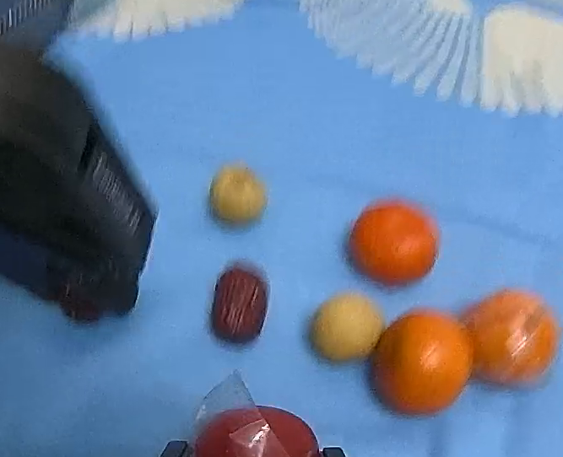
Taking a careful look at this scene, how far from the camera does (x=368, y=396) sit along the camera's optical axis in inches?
8.87

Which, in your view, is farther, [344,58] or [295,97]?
[344,58]

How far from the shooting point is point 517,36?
427 mm

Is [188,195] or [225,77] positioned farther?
[225,77]

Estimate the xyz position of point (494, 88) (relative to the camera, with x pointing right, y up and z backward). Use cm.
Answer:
(13.6, 9.3, -38.3)

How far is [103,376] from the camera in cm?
22.7

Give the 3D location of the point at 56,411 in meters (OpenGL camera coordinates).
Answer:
(-0.083, -0.066, -0.214)

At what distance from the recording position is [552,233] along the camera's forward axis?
290 mm

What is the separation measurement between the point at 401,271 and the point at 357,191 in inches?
2.46

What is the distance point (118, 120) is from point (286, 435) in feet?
0.845

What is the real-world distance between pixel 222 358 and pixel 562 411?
0.442 feet

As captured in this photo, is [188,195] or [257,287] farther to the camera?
[188,195]

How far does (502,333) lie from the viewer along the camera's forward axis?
0.220 m

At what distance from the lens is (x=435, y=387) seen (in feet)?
0.687

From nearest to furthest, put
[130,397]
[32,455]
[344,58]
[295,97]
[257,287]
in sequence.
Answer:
1. [32,455]
2. [130,397]
3. [257,287]
4. [295,97]
5. [344,58]

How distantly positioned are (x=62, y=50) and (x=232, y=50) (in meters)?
0.122

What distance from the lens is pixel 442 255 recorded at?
0.916 feet

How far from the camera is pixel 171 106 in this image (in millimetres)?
366

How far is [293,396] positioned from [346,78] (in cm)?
23.0

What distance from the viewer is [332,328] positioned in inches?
9.10

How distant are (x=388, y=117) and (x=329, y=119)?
34mm

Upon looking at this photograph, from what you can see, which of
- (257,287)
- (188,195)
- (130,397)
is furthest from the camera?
(188,195)

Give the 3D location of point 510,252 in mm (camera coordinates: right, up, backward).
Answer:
(107, -9, -281)
